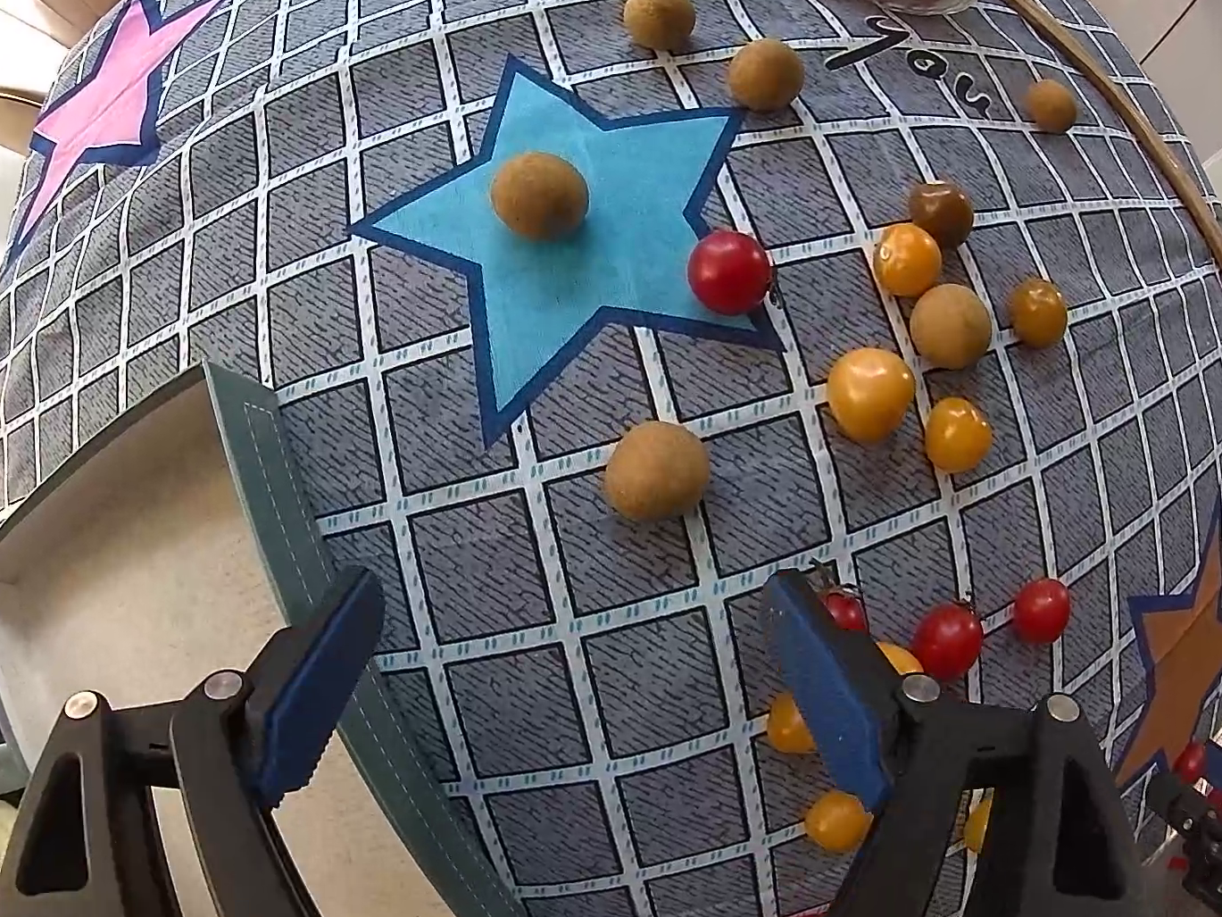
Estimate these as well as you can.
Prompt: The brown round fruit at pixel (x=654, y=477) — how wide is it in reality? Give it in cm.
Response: 2.4 centimetres.

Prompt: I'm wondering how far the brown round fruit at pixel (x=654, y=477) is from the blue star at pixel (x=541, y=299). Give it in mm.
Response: 63 millimetres.

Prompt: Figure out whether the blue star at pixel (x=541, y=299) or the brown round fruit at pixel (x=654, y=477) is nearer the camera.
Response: The brown round fruit.

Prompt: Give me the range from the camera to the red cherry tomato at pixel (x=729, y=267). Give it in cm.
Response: 13.5 centimetres.

